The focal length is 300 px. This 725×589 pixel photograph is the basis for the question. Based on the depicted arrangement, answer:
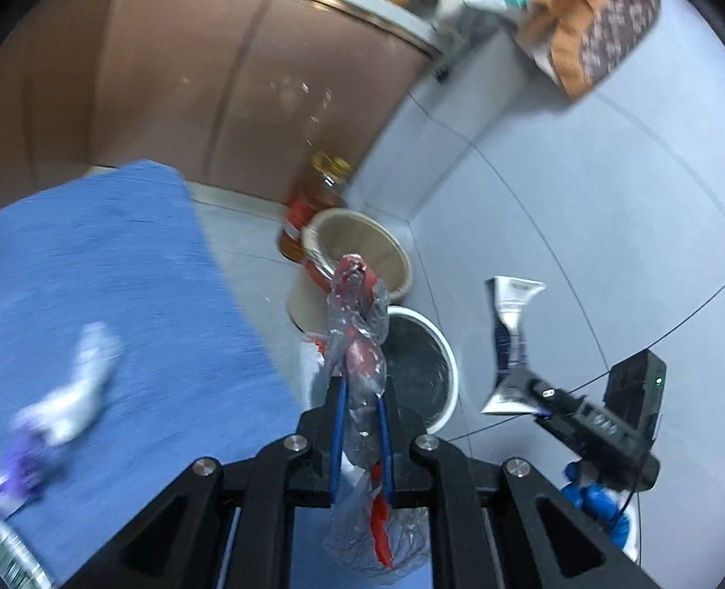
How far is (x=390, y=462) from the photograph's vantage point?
0.071 meters

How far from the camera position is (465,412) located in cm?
53.3

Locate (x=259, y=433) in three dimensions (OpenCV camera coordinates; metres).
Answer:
(-0.078, 0.104, 0.197)

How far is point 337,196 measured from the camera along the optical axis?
2.729 feet

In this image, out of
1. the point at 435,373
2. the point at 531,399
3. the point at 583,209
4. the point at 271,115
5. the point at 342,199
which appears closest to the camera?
the point at 531,399

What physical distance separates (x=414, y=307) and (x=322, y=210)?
37.3 cm

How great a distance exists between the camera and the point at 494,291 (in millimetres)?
234

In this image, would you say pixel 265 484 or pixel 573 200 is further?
pixel 573 200

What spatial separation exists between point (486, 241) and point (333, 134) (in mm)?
522

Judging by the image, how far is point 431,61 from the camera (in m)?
0.593

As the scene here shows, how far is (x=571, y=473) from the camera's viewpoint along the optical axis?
0.178 meters

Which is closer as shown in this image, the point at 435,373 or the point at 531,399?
the point at 531,399

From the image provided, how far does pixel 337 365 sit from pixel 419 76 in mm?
817

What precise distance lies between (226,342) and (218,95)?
2.404 ft

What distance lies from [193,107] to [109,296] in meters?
0.708

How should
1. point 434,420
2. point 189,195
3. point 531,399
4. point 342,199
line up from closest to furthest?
point 531,399 → point 189,195 → point 434,420 → point 342,199

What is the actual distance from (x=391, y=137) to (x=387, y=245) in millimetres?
303

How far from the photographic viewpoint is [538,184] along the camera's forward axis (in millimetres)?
464

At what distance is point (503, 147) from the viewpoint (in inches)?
21.65

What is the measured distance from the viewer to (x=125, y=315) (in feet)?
0.615

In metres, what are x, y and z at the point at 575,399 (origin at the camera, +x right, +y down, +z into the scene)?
(0.158, 0.075, 0.168)

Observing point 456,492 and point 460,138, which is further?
point 460,138

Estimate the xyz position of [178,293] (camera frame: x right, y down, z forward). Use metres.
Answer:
(-0.160, -0.002, 0.225)
